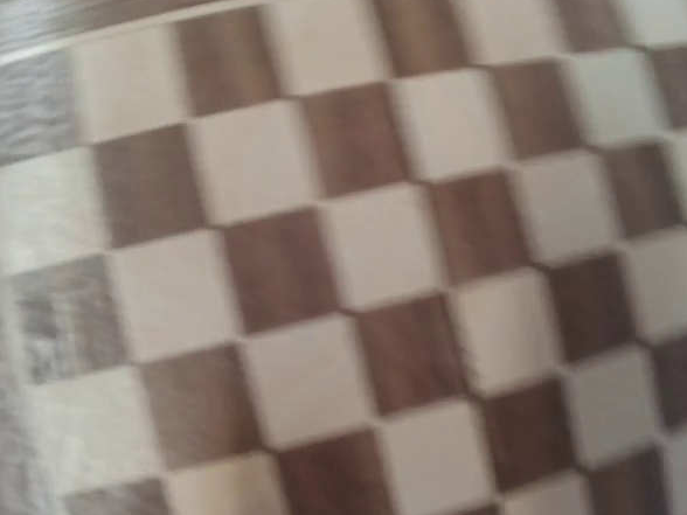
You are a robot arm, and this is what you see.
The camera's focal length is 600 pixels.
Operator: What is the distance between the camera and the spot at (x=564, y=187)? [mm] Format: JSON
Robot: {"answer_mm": 173}
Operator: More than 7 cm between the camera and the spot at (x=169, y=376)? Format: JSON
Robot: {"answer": true}
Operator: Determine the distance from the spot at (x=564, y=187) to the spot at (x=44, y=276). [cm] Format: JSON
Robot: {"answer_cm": 15.2}
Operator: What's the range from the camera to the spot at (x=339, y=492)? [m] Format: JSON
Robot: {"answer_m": 0.156}
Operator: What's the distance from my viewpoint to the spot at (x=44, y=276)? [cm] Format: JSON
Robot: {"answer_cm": 15.2}
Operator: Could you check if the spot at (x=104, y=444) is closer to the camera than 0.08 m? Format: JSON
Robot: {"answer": false}
